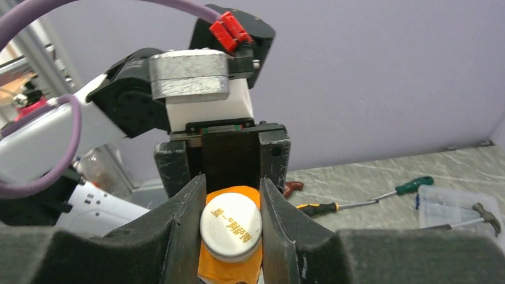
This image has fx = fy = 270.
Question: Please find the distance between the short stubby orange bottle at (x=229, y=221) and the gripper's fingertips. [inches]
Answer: 1

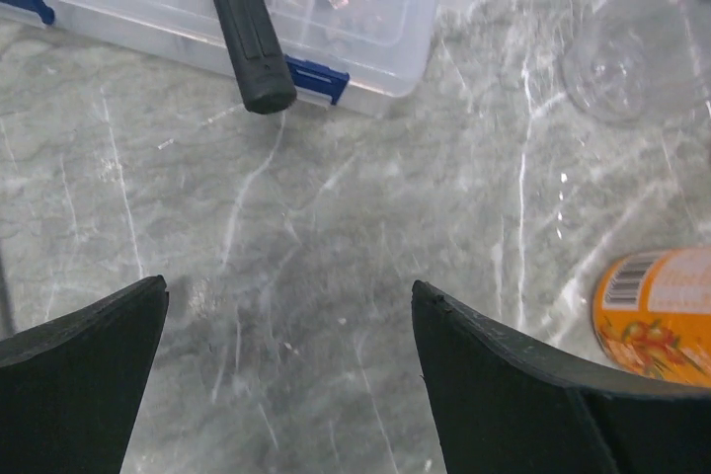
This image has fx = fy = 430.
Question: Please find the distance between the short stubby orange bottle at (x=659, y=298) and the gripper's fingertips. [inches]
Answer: 6

